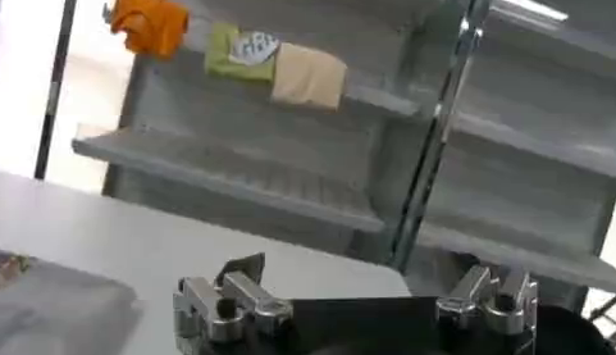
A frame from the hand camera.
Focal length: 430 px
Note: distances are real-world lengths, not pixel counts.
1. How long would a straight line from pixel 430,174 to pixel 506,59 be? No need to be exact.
about 53 centimeters
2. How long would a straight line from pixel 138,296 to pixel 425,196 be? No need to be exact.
about 84 centimeters
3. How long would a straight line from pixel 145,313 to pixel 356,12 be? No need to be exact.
about 136 centimeters
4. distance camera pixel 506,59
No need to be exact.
about 133 centimeters
